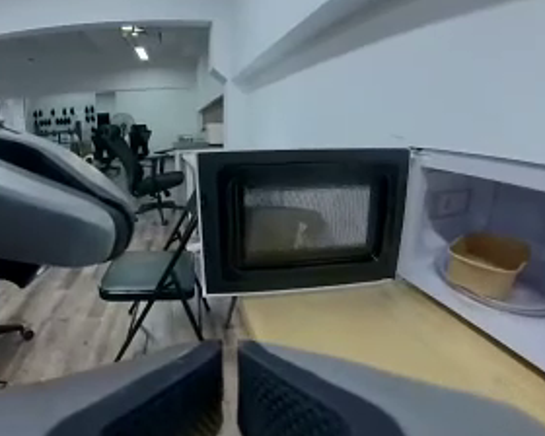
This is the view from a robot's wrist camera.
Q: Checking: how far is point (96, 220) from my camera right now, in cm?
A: about 9.4 centimetres
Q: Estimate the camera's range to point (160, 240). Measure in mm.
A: about 2635 millimetres
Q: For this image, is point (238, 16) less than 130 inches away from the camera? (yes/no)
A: yes
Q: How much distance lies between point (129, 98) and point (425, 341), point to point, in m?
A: about 4.931 metres
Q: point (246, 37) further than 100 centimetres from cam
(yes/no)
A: yes
